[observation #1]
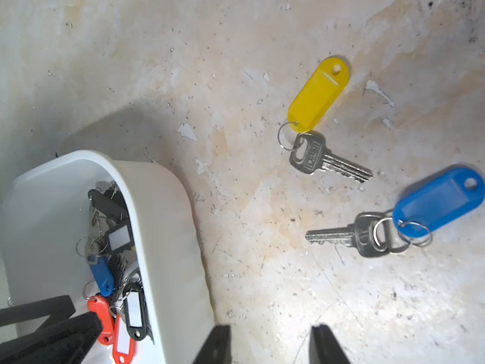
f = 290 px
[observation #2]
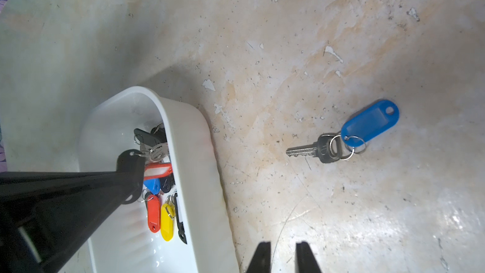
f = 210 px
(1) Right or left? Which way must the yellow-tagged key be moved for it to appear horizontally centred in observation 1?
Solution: left
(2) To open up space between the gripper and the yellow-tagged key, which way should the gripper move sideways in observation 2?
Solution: right
